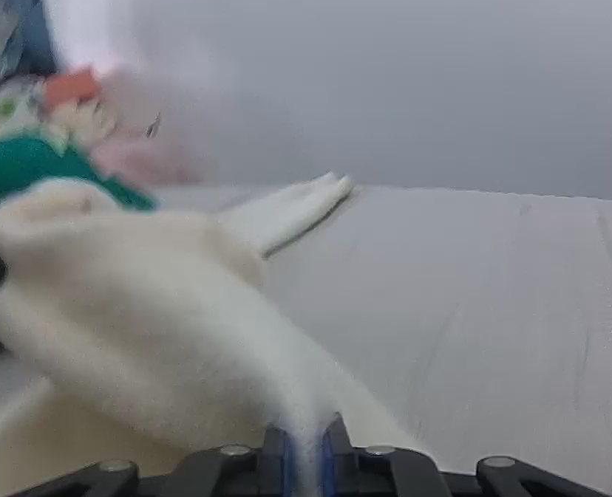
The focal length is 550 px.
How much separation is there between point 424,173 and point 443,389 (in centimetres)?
145.0

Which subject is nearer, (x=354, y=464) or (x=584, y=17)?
(x=354, y=464)

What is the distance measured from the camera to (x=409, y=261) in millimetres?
565

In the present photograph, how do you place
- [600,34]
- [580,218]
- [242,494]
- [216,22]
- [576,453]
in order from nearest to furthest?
1. [242,494]
2. [576,453]
3. [580,218]
4. [600,34]
5. [216,22]

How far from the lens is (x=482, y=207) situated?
667 mm

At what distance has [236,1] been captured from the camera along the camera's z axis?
1781mm

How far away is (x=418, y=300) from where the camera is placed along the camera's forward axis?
1.605 feet

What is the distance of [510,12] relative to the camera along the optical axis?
1439mm

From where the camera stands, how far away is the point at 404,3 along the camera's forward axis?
1.565 metres

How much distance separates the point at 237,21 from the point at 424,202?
137.7cm

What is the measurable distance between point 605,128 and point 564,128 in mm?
129

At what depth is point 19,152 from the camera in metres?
0.590

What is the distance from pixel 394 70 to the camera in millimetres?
1667

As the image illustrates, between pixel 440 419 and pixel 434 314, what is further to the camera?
pixel 434 314

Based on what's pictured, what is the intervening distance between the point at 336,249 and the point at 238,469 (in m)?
0.535

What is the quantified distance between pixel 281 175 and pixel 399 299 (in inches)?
59.70

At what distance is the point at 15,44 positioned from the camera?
179.5 cm

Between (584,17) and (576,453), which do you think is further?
(584,17)

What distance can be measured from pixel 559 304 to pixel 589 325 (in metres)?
0.040

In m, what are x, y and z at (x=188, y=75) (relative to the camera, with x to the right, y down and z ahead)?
(-0.438, -0.655, 1.976)

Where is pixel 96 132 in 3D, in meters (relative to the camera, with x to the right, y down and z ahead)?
(-0.747, -0.428, 1.859)

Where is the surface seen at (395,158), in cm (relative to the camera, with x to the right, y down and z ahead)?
(28.9, -29.7, 177.6)

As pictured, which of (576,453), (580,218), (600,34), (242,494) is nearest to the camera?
(242,494)
